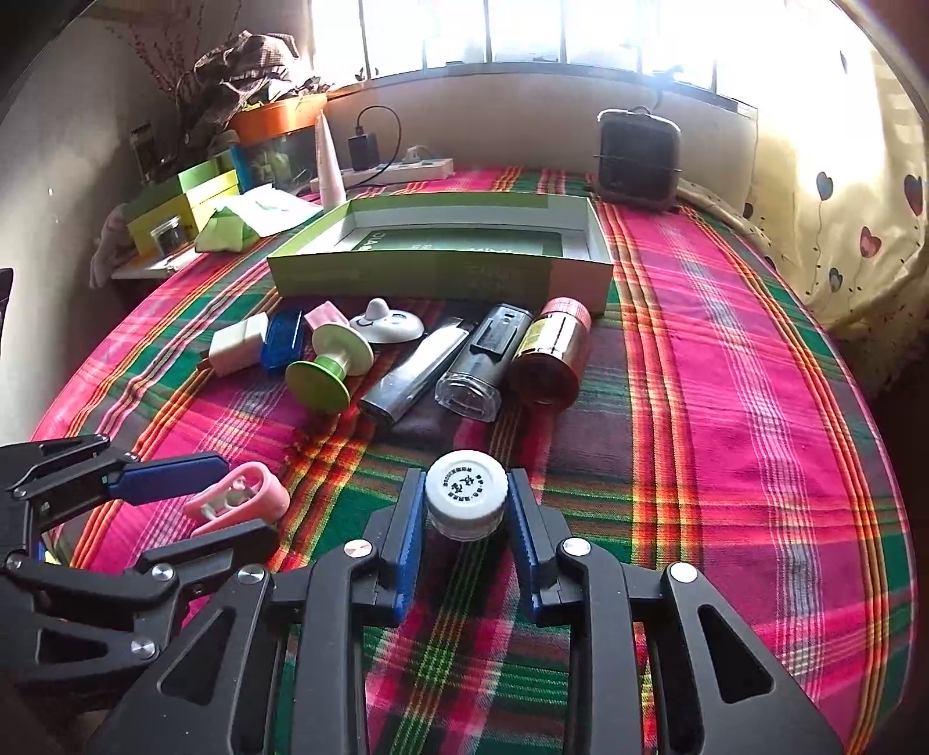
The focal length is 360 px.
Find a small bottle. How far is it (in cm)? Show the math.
Location: (466, 493)
Endpoints: (456, 540), (474, 450)
Apparent size = sqrt((474 - 456)**2 + (540 - 450)**2) = 92 px
Actual size ~ 3.0 cm
Distance from the camera = focal length * actual size / apparent size = 360 * 3.0 / 92 = 11.7 cm
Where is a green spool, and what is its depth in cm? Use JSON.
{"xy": [328, 366], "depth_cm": 15.3}
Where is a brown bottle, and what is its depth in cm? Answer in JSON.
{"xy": [551, 354], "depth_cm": 13.7}
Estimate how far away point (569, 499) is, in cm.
12.6
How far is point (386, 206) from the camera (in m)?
0.32
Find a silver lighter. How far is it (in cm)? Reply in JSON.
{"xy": [415, 371], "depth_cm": 16.7}
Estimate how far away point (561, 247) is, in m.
0.28
